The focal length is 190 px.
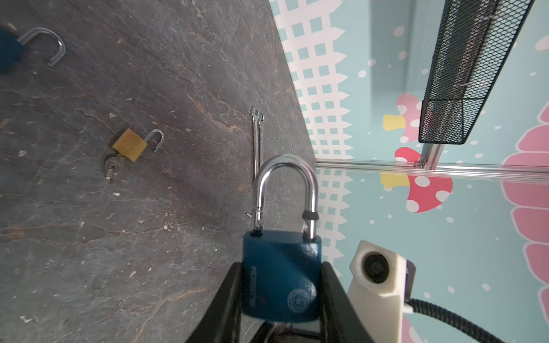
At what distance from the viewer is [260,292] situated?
0.09m

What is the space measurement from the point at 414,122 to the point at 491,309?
1.661 feet

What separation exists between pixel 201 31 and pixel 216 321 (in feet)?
1.11

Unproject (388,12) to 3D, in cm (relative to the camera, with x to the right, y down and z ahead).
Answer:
(25.2, -32.8, 43.8)

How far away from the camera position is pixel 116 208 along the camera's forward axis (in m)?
0.20

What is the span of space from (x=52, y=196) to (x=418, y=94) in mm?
751

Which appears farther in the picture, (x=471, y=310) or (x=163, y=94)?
(x=471, y=310)

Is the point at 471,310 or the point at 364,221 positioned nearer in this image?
the point at 471,310

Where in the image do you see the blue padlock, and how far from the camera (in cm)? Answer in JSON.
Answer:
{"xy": [281, 285], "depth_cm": 8.3}

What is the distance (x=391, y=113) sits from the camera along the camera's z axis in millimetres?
629

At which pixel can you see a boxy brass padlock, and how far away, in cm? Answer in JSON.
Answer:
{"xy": [129, 145], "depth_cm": 20.1}

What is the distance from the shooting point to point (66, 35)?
0.16 meters

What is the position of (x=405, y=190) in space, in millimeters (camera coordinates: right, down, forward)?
(490, 88, 734)

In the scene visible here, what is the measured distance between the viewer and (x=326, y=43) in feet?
1.72

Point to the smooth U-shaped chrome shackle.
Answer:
(285, 178)

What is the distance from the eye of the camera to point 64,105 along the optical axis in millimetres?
165

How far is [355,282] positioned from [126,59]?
30.1 centimetres

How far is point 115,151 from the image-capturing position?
0.20m

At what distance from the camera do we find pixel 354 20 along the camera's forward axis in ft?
1.53

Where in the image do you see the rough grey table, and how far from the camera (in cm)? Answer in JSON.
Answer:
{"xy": [133, 252], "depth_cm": 21.8}

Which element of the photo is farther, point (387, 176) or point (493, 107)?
point (387, 176)
